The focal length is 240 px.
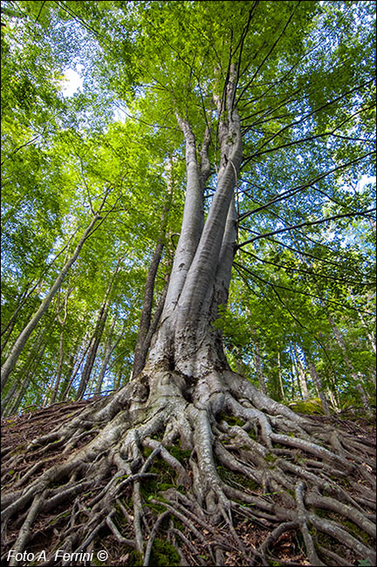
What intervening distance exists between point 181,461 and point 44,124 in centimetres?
828

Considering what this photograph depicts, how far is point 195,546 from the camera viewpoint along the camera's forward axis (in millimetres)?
1497

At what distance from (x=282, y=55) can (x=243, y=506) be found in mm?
8144

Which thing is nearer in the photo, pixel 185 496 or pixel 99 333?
pixel 185 496

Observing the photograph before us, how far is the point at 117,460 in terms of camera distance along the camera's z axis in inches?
87.7

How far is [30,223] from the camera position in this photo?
705cm

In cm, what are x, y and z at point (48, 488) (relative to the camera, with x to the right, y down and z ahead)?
(-115, 168, 195)

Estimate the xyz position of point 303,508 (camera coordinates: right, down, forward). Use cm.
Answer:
(78, 153, 161)

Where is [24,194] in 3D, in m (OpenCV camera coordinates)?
(-4.80, -2.60, 6.99)

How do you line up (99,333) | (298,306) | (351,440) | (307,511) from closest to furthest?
(307,511) → (351,440) → (298,306) → (99,333)

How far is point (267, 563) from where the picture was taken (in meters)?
1.34

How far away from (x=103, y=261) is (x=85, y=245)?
1735 mm

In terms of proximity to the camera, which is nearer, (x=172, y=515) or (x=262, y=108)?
(x=172, y=515)

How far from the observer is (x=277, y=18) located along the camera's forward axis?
3.64 m

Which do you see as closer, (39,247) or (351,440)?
(351,440)

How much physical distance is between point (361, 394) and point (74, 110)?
929 centimetres

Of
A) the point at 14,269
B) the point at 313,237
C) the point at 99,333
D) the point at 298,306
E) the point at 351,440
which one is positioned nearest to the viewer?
the point at 351,440

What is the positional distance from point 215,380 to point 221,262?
2.08m

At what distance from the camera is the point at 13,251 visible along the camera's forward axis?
21.4 feet

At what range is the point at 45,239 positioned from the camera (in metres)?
7.33

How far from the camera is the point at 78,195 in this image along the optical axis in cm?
995

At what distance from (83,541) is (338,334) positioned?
10.9 meters

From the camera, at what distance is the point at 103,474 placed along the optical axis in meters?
2.14
